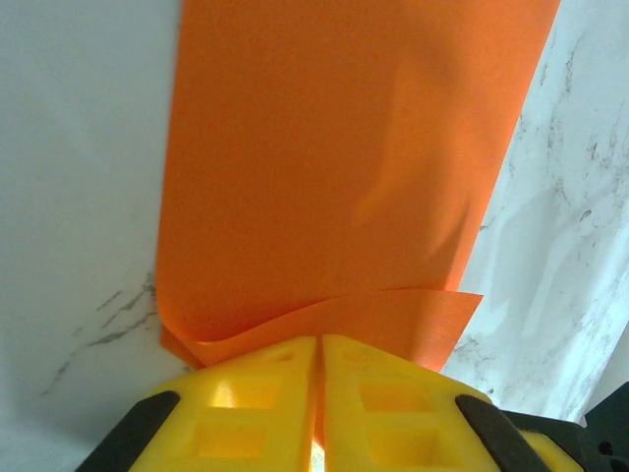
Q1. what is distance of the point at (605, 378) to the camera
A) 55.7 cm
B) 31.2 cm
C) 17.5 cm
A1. A

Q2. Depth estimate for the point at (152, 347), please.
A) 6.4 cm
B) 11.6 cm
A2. A

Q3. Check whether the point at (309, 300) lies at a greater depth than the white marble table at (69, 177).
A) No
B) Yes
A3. B

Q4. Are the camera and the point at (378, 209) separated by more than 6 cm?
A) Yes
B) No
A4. A

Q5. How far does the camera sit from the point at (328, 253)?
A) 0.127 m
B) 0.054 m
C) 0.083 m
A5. C

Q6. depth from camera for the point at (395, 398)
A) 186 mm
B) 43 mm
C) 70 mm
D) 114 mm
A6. C

